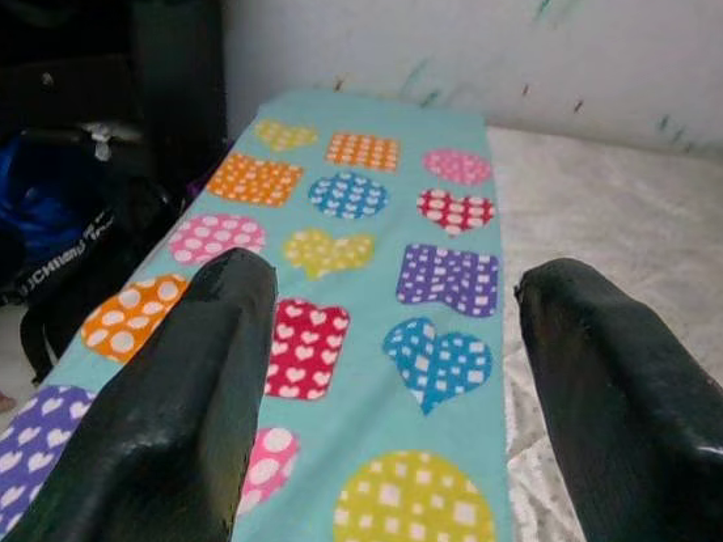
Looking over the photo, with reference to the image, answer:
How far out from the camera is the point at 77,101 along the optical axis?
91.5 cm

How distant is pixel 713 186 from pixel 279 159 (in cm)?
86.3

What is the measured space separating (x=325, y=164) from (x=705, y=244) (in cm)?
64.9

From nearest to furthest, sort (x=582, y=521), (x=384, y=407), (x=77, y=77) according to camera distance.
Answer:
(x=582, y=521)
(x=384, y=407)
(x=77, y=77)

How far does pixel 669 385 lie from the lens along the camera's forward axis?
2.47 inches

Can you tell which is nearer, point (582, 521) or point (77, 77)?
point (582, 521)

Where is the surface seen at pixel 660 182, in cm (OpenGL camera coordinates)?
(59.3, 17.6, -105.6)

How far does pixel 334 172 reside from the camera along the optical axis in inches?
36.09

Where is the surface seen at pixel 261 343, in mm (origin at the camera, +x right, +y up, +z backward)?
(-17, -12, -90)

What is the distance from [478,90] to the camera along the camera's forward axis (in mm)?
1189

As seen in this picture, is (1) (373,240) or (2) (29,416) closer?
(2) (29,416)

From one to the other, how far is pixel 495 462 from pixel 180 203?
2.536ft

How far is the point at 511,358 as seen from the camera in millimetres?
627

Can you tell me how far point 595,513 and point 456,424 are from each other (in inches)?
18.98

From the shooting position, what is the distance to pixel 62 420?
1.595ft

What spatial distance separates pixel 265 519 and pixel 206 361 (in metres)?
0.425

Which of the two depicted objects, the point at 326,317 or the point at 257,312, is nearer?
the point at 257,312

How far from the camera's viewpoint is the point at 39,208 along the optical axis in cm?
116.1

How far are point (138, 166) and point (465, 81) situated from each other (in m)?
0.719

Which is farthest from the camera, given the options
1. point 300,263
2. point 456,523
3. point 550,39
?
point 550,39

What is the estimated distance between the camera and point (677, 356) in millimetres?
67

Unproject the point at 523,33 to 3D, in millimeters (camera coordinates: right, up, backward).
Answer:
(341, 501, -1108)

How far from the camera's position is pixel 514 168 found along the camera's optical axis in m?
1.032
